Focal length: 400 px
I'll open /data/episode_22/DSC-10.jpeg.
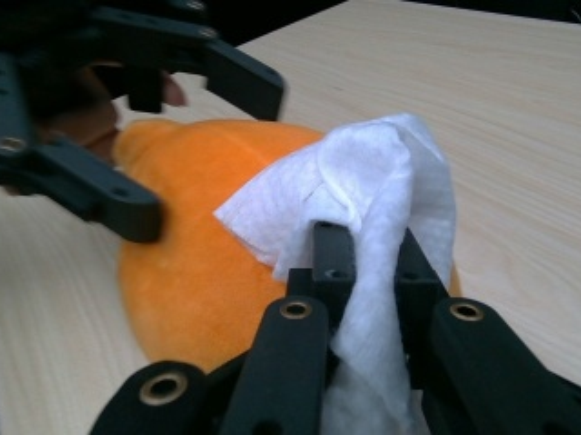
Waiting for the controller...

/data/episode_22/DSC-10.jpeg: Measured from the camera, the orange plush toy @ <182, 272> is 110 mm away.
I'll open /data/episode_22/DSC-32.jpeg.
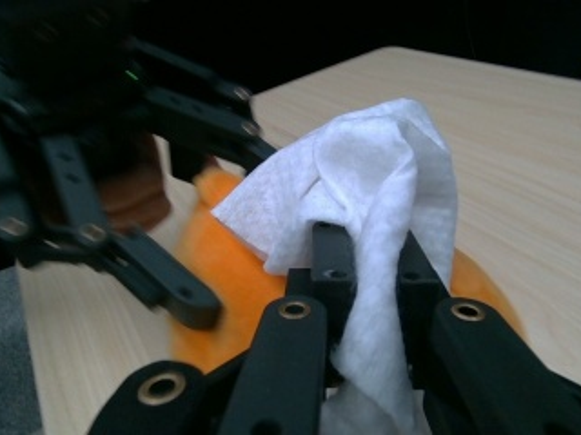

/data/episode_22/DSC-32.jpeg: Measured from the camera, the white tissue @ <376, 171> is 86 mm away.
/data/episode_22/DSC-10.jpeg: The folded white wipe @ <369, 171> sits 91 mm from the camera.
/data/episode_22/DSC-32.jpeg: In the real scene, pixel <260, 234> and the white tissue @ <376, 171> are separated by 43 mm, point to point.
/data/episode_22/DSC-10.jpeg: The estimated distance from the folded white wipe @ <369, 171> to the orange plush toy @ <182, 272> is 58 mm.
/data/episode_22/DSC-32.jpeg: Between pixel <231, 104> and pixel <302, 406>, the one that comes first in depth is pixel <302, 406>.
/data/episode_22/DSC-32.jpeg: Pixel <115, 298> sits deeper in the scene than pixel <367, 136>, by 206 mm.
